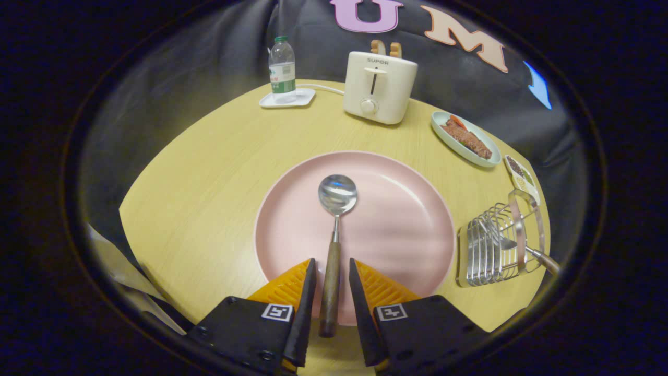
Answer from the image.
nearer the camera, point [367, 109] or point [280, 215] ... Point [280, 215]
point [423, 152] / point [222, 143] distance ... 38.0 cm
shallower of point [271, 99] and point [203, 174] ... Point [203, 174]
point [472, 165] depth ... 26.7 cm
point [280, 215]–point [367, 109] distance ... 26.4 cm
point [423, 152] camera range ... 27.3 cm
